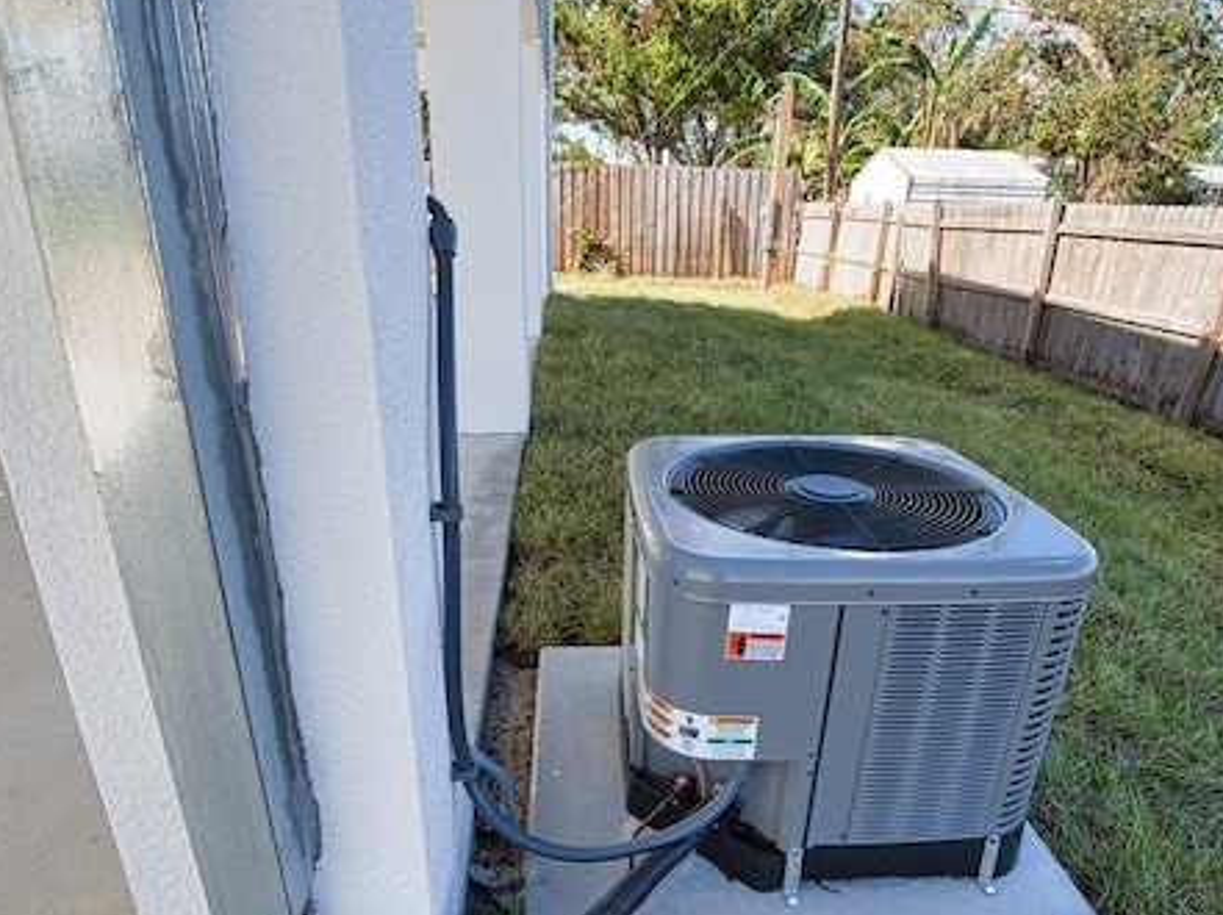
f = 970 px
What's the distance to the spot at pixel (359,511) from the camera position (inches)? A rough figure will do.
40
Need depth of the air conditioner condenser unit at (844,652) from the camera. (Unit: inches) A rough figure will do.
51
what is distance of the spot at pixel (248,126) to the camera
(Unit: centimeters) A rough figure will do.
90
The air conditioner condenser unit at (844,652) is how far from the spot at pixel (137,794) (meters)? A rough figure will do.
0.89
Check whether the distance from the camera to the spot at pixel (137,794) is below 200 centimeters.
Yes
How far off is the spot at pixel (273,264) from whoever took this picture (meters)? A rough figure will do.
0.93
